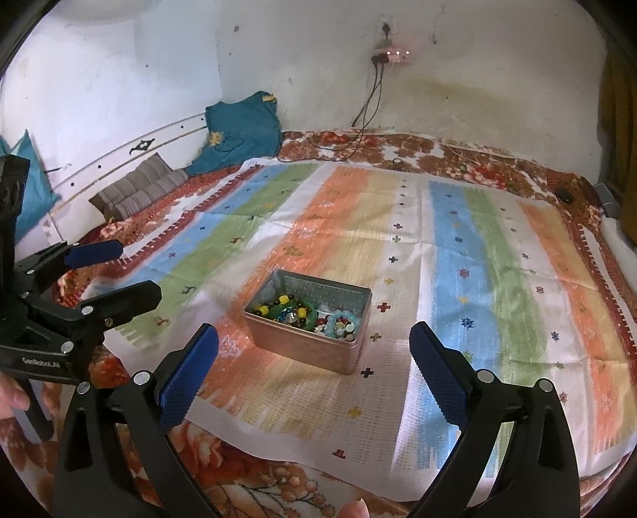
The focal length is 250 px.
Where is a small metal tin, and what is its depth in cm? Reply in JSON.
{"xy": [310, 348], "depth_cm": 26.7}
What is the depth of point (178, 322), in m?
0.336
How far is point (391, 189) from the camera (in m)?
0.664
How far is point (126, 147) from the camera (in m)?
0.733
